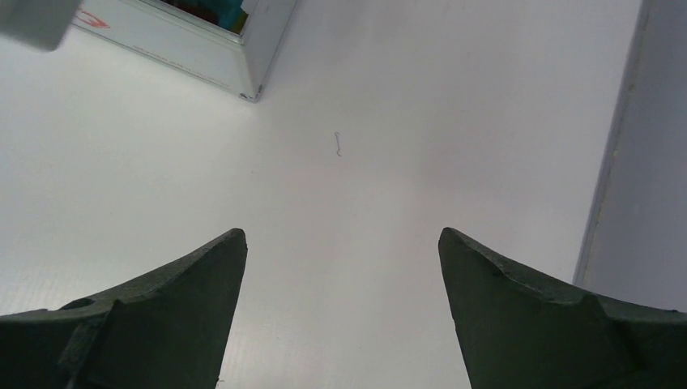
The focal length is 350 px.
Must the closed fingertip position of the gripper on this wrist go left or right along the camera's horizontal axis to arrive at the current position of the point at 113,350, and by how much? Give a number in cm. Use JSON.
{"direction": "left", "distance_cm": 4.1}

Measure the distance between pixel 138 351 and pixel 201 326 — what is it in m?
0.03

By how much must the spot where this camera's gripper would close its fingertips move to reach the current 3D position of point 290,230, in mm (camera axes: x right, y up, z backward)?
(-47, -14, -154)

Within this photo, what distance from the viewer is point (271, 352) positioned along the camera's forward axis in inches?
11.82

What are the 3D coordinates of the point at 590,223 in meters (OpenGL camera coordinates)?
(0.261, -0.030, -0.370)

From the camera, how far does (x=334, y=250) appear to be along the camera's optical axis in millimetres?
311

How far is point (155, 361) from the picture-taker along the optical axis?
0.08 m

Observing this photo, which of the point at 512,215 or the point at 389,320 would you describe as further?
the point at 512,215

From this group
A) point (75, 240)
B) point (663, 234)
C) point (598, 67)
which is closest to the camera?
point (75, 240)

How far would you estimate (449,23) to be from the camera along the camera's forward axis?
33.6cm

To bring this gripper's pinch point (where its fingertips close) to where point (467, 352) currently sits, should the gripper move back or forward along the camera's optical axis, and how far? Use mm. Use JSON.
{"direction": "back", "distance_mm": 32}

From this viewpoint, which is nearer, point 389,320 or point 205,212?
point 205,212

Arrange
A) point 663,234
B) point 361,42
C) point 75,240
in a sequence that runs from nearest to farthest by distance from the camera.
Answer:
point 75,240 < point 361,42 < point 663,234

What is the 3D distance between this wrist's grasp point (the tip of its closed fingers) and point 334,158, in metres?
0.17

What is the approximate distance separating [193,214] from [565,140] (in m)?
0.37

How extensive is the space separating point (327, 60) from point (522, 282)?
272 mm

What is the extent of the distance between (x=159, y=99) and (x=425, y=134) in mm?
234

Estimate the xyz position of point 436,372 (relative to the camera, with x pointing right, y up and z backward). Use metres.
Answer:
(0.086, -0.170, -0.331)

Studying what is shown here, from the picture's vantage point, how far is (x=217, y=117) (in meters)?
0.29

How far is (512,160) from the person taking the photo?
349mm

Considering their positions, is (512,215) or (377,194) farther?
(512,215)

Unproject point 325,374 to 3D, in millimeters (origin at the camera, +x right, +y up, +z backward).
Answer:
(-19, -160, -310)

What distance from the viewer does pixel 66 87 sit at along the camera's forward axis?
0.27m

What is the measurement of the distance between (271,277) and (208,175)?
0.10m

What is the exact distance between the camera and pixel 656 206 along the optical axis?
0.35 meters

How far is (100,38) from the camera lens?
0.27 m

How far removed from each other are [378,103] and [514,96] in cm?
14.3
